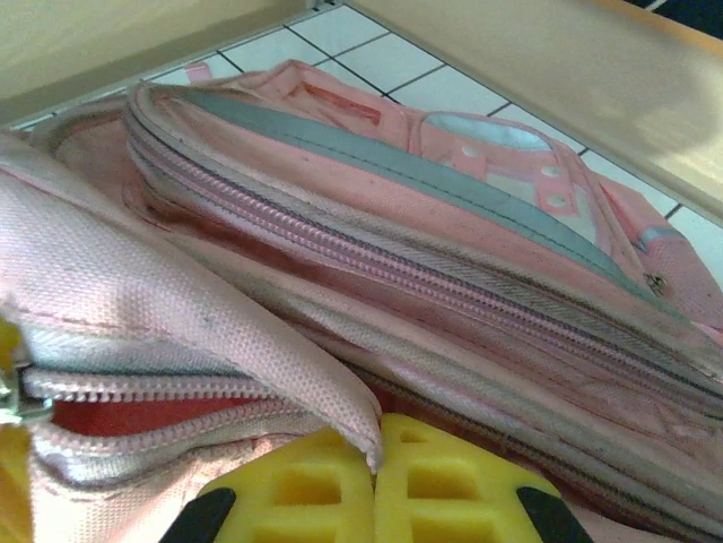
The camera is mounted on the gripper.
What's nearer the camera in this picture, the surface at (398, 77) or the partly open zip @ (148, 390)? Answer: The partly open zip @ (148, 390)
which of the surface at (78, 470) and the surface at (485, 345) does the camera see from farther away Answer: The surface at (485, 345)
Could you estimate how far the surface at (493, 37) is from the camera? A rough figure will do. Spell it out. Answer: Five hundred ten millimetres
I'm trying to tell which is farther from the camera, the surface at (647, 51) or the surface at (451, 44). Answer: The surface at (451, 44)
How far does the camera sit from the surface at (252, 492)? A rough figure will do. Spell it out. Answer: Sixty-three millimetres
